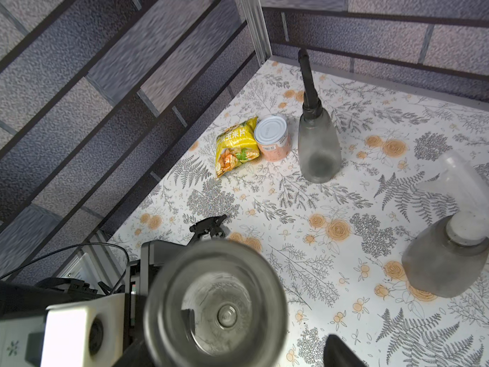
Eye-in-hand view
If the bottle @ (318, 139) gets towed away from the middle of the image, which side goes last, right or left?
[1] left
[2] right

1

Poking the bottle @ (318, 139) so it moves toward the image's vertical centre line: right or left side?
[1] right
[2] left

1

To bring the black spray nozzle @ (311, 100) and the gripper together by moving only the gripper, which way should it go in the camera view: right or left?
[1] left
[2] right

2

